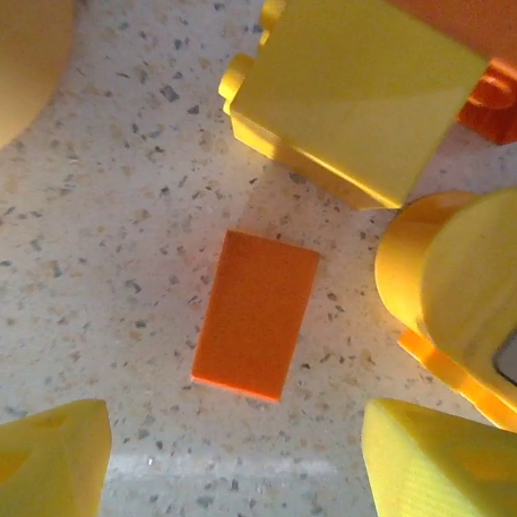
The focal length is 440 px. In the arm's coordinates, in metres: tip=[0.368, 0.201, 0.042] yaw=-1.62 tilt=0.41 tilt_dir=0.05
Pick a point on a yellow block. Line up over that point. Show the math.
Yellow block: at (358, 88)
Where the gripper would land: (239, 377)
Offset right in the picture ≈ 0.024 m
Offset up in the picture ≈ 0.066 m
Picture right, in the arm's axes = (cos(yaw), sin(yaw)) = (cos(-1.62), sin(-1.62)) = (-0.049, -0.999)
Picture up, in the arm's axes = (-sin(yaw), cos(yaw)) = (0.999, -0.049)
Move = offset right * picture right + offset up * picture up = 0.024 * (-0.049, -0.999) + 0.066 * (0.999, -0.049) = (0.065, -0.027) m
Target = tip + move = (0.368, 0.201) + (0.065, -0.027) = (0.433, 0.174) m
Distance to move = sqrt(0.065^2 + (-0.027)^2) = 0.070 m
Already lined up (within 0.02 m)? 0.070 >= 0.02, so no
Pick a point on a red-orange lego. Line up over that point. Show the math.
Red-orange lego: at (499, 37)
Where the gripper would land: (239, 377)
Offset right in the picture ≈ 0.049 m
Offset up in the picture ≈ 0.076 m
Picture right, in the arm's axes = (cos(yaw), sin(yaw)) = (cos(-1.62), sin(-1.62)) = (-0.049, -0.999)
Picture up, in the arm's axes = (-sin(yaw), cos(yaw)) = (0.999, -0.049)
Move = offset right * picture right + offset up * picture up = 0.049 * (-0.049, -0.999) + 0.076 * (0.999, -0.049) = (0.074, -0.053) m
Target = tip + move = (0.368, 0.201) + (0.074, -0.053) = (0.442, 0.148) m
Distance to move = sqrt(0.074^2 + (-0.053)^2) = 0.091 m
Already lined up (within 0.02 m)? 0.091 >= 0.02, so no
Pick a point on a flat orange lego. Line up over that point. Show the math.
Flat orange lego: at (256, 312)
Where the gripper would land: (239, 377)
Offset right in the picture ≈ 0.004 m
Offset up in the picture ≈ 0.024 m
Picture right, in the arm's axes = (cos(yaw), sin(yaw)) = (cos(-1.62), sin(-1.62)) = (-0.049, -0.999)
Picture up, in the arm's axes = (-sin(yaw), cos(yaw)) = (0.999, -0.049)
Move = offset right * picture right + offset up * picture up = 0.004 * (-0.049, -0.999) + 0.024 * (0.999, -0.049) = (0.024, -0.005) m
Target = tip + move = (0.368, 0.201) + (0.024, -0.005) = (0.392, 0.196) m
Distance to move = sqrt(0.024^2 + (-0.005)^2) = 0.025 m
Already lined up (within 0.02 m)? 0.025 >= 0.02, so no
